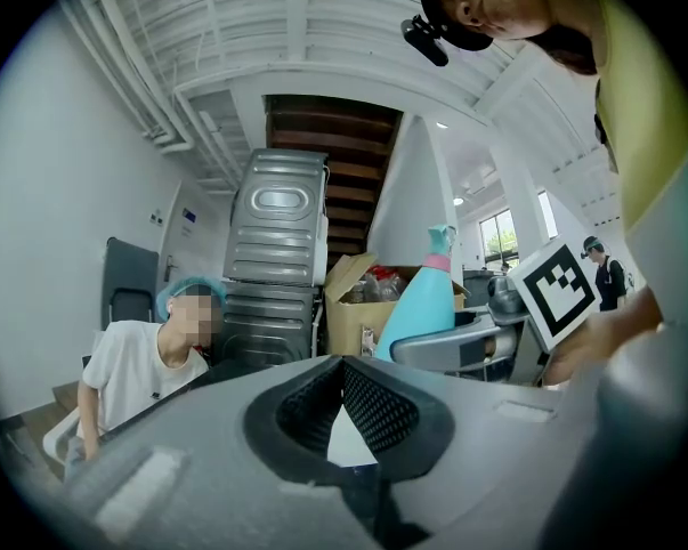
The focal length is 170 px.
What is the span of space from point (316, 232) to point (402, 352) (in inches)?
32.86

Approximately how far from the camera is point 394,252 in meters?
1.759

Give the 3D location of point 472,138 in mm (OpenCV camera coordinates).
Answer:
(1450, -1517, 1351)

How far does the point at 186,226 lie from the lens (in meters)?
1.883

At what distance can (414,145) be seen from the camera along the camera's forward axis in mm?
1303

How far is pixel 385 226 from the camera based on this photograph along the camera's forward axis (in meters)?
2.041

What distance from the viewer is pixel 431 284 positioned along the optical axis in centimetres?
16.7

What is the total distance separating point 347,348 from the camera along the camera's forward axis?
0.598 m

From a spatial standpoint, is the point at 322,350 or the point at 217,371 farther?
the point at 322,350

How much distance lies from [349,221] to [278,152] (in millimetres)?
1406

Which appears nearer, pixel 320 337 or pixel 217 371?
pixel 217 371

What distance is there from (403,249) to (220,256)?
3.184 m

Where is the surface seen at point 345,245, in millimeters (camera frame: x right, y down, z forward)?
(18, -430, 2505)

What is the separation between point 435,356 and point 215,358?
104.6cm

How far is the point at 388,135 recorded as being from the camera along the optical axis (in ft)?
4.597

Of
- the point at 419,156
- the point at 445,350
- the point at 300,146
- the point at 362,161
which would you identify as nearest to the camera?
the point at 445,350

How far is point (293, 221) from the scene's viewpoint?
867 mm

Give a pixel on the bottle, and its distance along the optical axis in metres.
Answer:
(422, 308), 0.159 metres
